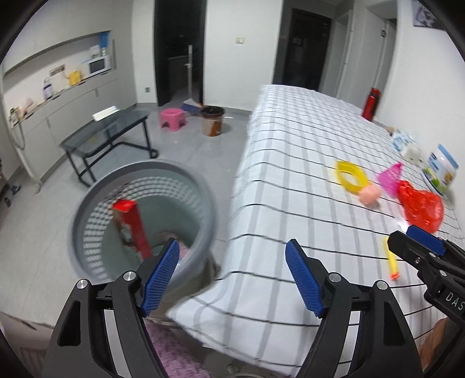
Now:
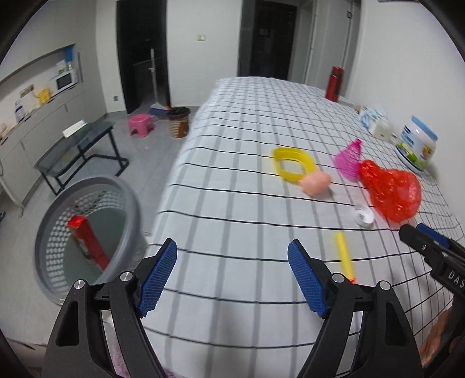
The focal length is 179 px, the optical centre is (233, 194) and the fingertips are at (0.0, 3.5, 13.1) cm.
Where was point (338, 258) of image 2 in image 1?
[386, 256]
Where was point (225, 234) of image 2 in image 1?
[310, 229]
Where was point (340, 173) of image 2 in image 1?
[383, 189]
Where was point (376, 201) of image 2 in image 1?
[409, 215]
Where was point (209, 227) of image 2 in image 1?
[297, 223]
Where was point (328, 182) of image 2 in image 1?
[378, 196]
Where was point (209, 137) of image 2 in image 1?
[278, 141]
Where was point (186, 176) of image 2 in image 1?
[268, 174]
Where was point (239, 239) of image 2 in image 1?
[322, 235]
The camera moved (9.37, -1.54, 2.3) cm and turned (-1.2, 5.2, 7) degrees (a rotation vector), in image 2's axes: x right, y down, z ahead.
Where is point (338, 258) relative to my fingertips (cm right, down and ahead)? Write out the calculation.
Same point in image 1: (386, 256)
Lens distortion: too large to triangulate
Depth ≈ 17.8 cm
Right of the camera ≈ 12.6 cm
Down from the camera ≈ 7.7 cm
Offset = (right, down, depth) − fingertips = (12.6, 7.7, 17.8) − (0.0, 3.5, 13.1) = (12.6, 4.2, 4.7) cm
Between the fingers? no
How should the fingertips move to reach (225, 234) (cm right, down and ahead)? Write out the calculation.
Same point in image 1: (310, 229)
Lens distortion: too large to triangulate
Depth ≈ 19.8 cm
Right of the camera = (x − centre x) × depth / focal length = (225 − 233) × 19.8 / 179 = -0.9 cm
Down from the camera = (y − centre y) × depth / focal length = (234 − 194) × 19.8 / 179 = 4.4 cm
Offset = (right, down, depth) − fingertips = (-0.9, 4.4, 19.8) − (0.0, 3.5, 13.1) = (-0.9, 0.9, 6.7) cm
Between the fingers? no
